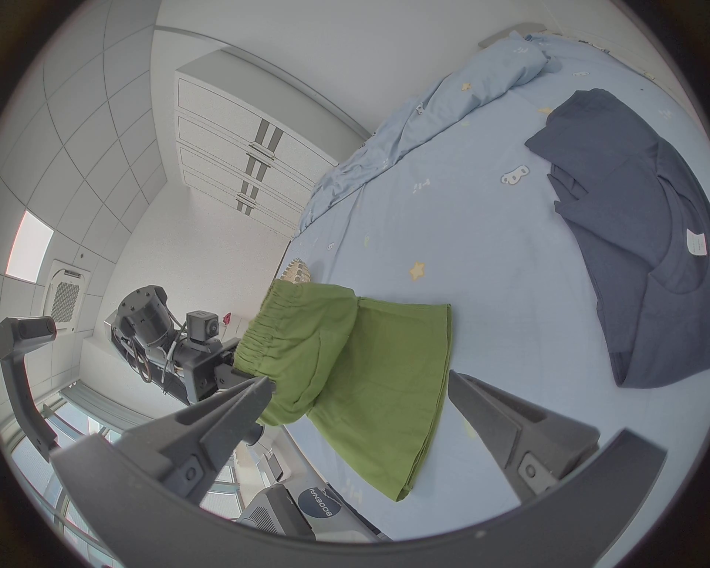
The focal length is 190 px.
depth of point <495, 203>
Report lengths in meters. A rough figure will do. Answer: About 0.25 meters
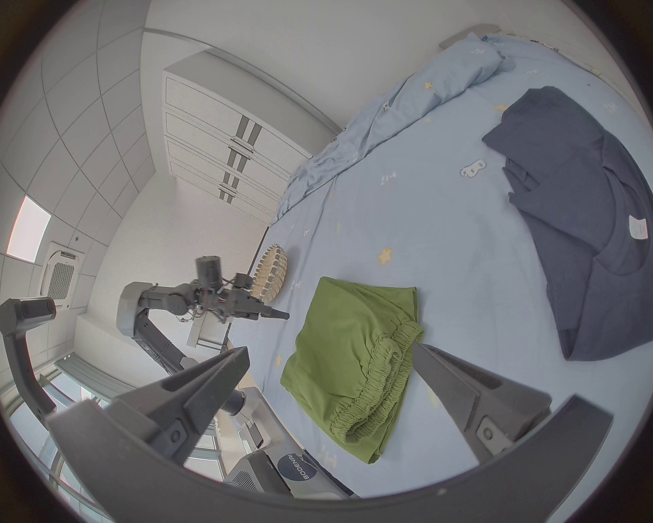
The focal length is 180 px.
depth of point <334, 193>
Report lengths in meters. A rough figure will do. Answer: About 0.67 meters
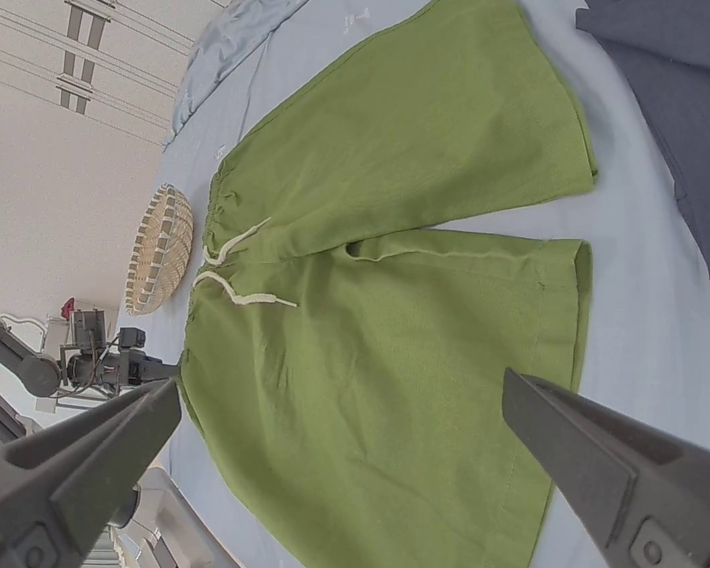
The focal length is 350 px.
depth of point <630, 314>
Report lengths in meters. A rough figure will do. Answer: About 0.15 meters
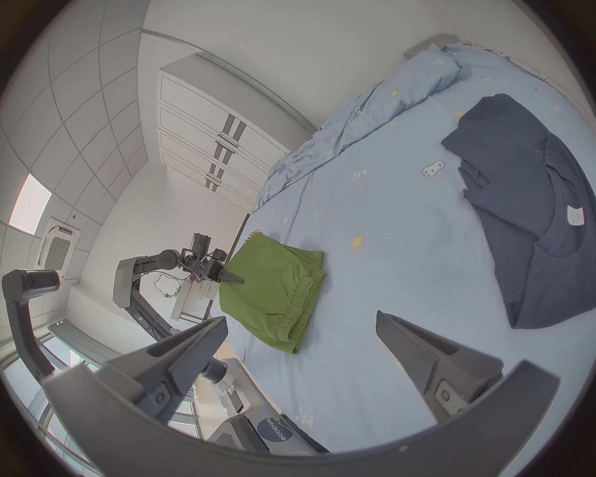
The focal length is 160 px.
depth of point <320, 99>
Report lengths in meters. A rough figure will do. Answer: About 1.24 meters
